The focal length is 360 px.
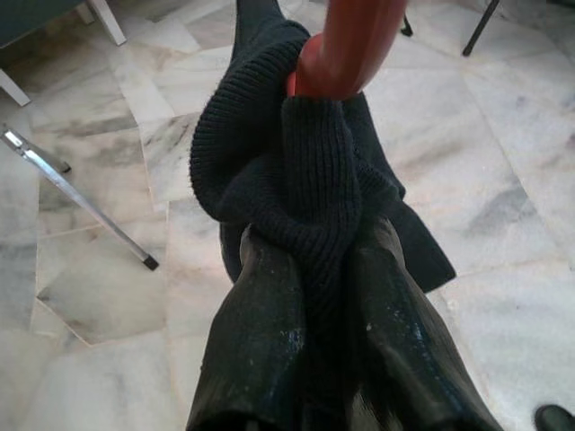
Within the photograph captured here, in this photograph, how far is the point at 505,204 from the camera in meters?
0.813

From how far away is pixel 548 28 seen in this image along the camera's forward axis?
107.5 centimetres

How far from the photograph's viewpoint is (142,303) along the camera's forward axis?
78.2 cm

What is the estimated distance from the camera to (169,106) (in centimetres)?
106.8

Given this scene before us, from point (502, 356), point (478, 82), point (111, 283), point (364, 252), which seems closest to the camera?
point (364, 252)

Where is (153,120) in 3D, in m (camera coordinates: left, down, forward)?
(0.392, -0.285, 1.044)

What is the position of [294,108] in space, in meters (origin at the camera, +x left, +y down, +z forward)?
(-0.001, -0.022, 0.071)

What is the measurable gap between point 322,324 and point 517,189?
3.038 ft

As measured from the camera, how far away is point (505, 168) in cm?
85.6

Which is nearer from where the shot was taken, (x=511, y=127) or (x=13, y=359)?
(x=13, y=359)

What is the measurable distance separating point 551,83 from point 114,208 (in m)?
1.201

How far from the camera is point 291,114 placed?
7.2cm

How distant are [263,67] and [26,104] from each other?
4.562 feet

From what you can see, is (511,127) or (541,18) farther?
(541,18)

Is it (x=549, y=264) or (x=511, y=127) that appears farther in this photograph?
(x=511, y=127)

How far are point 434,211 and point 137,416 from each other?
745 millimetres

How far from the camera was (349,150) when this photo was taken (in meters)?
0.073

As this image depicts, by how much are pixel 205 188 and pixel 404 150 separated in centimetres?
88.7

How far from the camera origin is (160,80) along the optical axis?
3.723ft

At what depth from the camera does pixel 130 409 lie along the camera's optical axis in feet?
2.239

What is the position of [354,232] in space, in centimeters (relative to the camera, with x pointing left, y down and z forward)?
(-1.3, 0.3, 7.2)

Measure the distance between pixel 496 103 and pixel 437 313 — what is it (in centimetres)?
108.5

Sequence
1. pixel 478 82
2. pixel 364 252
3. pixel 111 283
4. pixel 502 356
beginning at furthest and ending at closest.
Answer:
pixel 478 82, pixel 111 283, pixel 502 356, pixel 364 252
